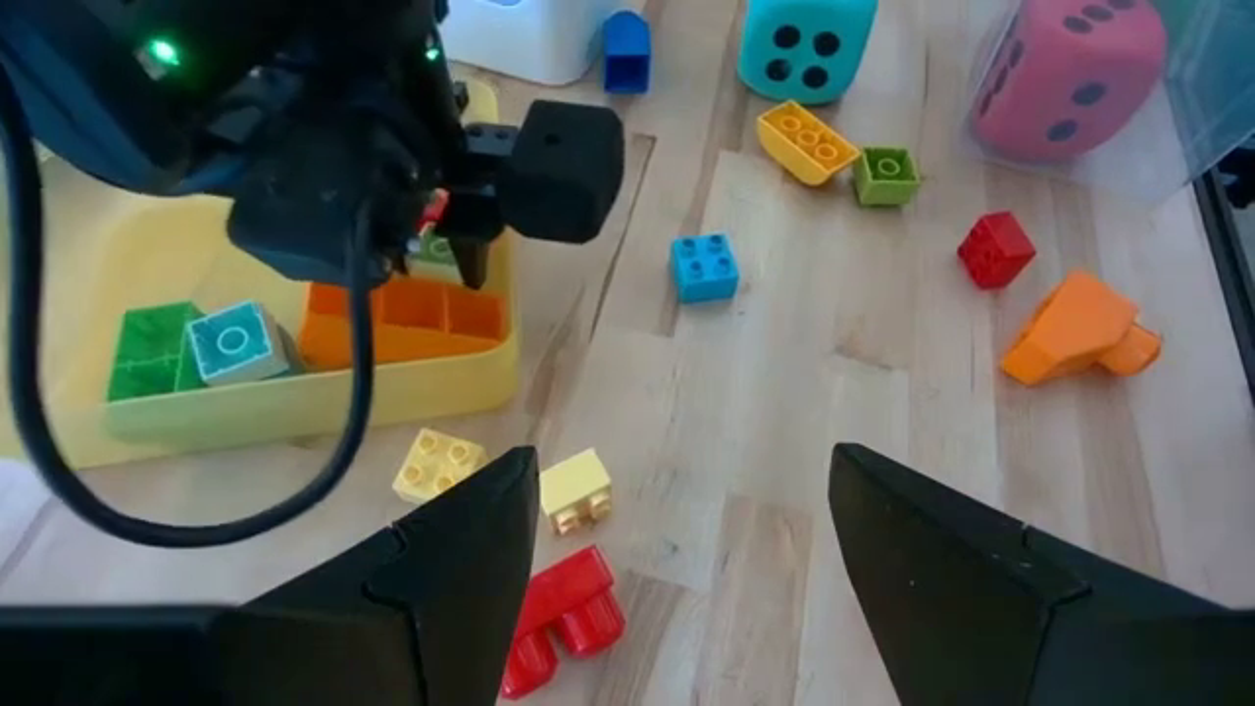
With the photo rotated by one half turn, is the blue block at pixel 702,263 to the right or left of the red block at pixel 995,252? right
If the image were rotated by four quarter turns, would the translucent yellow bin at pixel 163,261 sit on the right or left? left
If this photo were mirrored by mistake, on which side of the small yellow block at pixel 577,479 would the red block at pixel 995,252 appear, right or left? left
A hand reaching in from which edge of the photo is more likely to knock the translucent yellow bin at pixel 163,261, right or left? left
